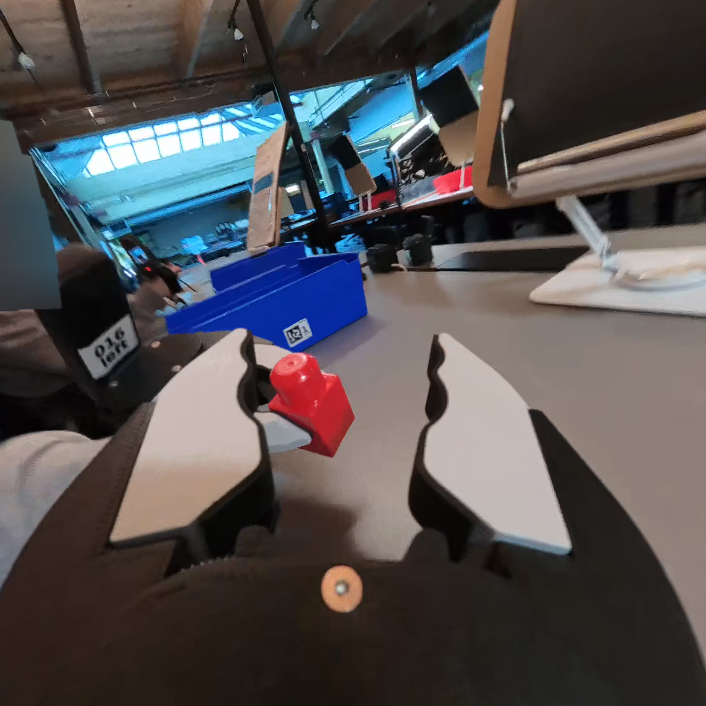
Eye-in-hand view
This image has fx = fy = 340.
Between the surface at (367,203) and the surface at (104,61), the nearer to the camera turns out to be the surface at (367,203).
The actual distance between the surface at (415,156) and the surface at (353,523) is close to 293 cm.
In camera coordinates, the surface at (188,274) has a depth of 161 cm.
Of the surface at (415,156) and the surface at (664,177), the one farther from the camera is the surface at (415,156).
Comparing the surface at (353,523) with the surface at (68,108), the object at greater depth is the surface at (68,108).
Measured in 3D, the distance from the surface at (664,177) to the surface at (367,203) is 286 cm.
